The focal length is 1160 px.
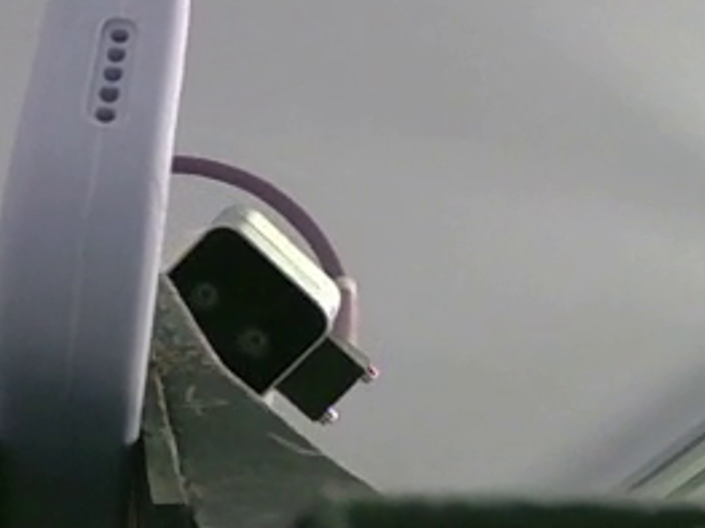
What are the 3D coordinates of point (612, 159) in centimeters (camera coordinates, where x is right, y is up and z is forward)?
(17.4, 7.5, 85.3)

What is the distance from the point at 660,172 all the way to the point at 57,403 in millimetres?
818

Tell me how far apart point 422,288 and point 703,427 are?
24.3 centimetres

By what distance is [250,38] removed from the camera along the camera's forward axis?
29.79 inches

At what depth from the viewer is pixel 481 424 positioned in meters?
0.869

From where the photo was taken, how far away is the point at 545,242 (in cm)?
85.3

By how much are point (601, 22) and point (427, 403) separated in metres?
0.288

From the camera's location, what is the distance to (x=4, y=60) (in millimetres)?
717

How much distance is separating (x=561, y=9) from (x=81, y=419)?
0.770 metres

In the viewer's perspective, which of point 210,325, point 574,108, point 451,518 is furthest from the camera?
point 574,108

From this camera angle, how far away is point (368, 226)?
2.657 feet

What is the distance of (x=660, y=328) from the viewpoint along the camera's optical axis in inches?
35.28

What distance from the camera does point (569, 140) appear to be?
0.840 m

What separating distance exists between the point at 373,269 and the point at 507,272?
0.317ft

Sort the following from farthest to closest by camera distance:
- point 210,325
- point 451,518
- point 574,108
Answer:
point 574,108
point 210,325
point 451,518

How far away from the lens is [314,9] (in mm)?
766

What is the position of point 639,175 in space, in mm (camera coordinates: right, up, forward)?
(193, 64, 862)

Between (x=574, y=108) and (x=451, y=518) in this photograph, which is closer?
(x=451, y=518)

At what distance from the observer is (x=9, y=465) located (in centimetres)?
8.8

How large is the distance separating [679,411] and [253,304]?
659 millimetres

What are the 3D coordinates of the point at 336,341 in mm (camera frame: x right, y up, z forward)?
(-6, -20, 320)
